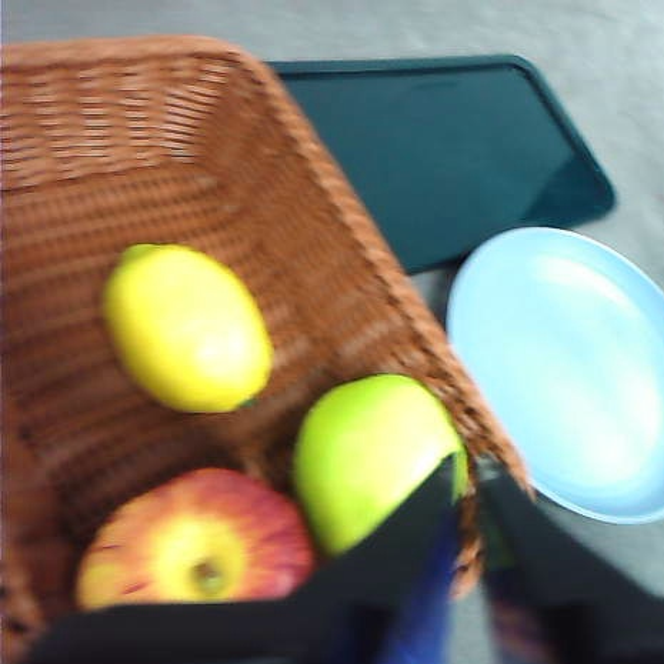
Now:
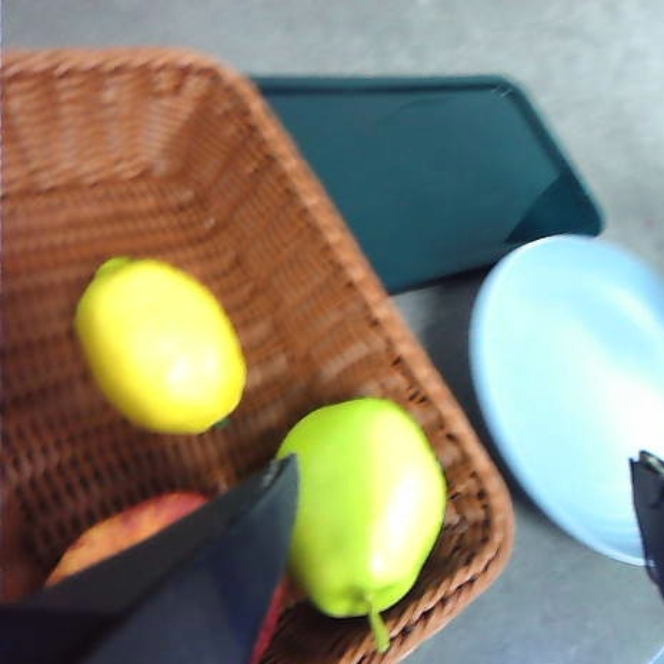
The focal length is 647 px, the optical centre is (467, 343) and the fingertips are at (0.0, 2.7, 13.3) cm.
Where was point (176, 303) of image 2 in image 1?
[203, 285]
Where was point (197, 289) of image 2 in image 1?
[224, 273]
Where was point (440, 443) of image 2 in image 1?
[460, 417]
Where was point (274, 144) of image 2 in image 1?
[294, 129]
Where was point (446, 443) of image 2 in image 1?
[465, 417]
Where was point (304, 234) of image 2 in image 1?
[324, 216]
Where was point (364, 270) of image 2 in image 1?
[383, 249]
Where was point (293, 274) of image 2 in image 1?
[313, 256]
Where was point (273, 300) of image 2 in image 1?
[294, 282]
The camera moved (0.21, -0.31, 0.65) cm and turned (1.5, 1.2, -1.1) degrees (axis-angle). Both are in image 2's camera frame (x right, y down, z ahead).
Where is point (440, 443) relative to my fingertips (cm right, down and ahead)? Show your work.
Match in image 1: (460, 417)
Lens distortion: small
With the camera's turn undone = (460, 417) rotated by (-1.5, -1.2, 1.1) degrees = (445, 434)
Parallax in y = 434 − 443 = -9 px, too small to triangulate
Depth ≈ 29.7 cm
Right of the camera = (x − centre x) × depth / focal length = (440 − 467) × 29.7 / 647 = -1.2 cm
Down from the camera = (y − centre y) × depth / focal length = (443 − 343) × 29.7 / 647 = 4.6 cm
Offset = (right, down, depth) − fingertips = (-1.2, 4.6, 29.7) − (0.0, 2.7, 13.3) = (-1.2, 1.9, 16.4) cm
Between the fingers? no
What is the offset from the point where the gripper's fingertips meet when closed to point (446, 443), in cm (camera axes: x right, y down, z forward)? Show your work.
Match in image 1: (465, 417)
Lens distortion: small
With the camera's turn undone = (465, 417) rotated by (-1.5, -1.2, 1.1) degrees = (450, 434)
Parallax in y = 434 − 443 = -9 px, too small to triangulate
Depth ≈ 29.7 cm
Right of the camera = (x − centre x) × depth / focal length = (446 − 467) × 29.7 / 647 = -1.0 cm
Down from the camera = (y − centre y) × depth / focal length = (443 − 343) × 29.7 / 647 = 4.6 cm
Offset = (right, down, depth) − fingertips = (-1.0, 4.6, 29.7) − (0.0, 2.7, 13.3) = (-1.0, 1.9, 16.4) cm
Between the fingers? no
